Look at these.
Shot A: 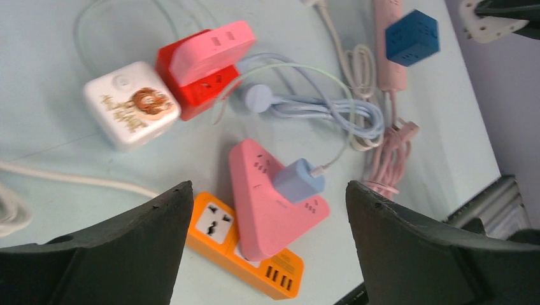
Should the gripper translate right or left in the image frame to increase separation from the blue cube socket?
left
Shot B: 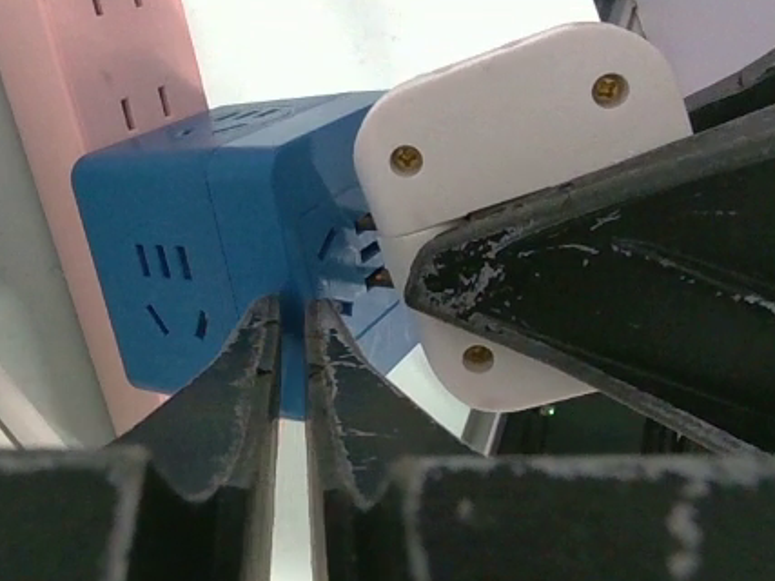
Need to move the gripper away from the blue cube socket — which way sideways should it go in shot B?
right
